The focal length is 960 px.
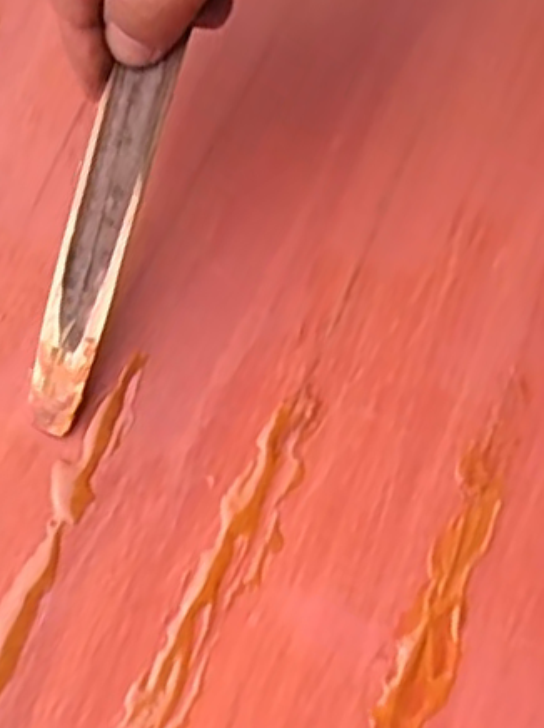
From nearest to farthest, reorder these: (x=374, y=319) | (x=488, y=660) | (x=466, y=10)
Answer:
(x=488, y=660) → (x=374, y=319) → (x=466, y=10)

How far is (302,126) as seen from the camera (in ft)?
1.221

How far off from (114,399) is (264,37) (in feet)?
0.495

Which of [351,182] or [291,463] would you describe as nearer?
[291,463]

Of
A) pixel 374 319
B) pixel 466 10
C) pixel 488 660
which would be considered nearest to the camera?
pixel 488 660

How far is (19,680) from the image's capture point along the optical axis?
30.6cm

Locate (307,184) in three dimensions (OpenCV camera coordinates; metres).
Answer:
(0.013, -0.066, 0.368)

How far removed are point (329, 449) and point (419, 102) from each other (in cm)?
13.9

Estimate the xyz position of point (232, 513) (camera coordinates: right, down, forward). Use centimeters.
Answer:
(-1.4, 5.2, 32.9)

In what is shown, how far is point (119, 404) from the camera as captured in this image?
0.338 m

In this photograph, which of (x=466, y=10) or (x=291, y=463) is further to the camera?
(x=466, y=10)

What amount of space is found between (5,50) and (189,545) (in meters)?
0.202

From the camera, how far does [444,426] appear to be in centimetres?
34.5

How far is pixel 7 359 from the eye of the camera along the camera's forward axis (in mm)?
338

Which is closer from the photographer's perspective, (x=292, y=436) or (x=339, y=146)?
(x=292, y=436)

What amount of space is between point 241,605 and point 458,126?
19.8 cm

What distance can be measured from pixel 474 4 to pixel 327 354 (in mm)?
154

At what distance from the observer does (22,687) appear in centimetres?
30.5

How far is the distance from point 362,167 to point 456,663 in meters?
0.182

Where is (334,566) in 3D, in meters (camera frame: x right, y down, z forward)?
(0.021, 0.070, 0.327)

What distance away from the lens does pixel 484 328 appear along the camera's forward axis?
35.7 cm

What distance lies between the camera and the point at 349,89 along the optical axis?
38.0 cm
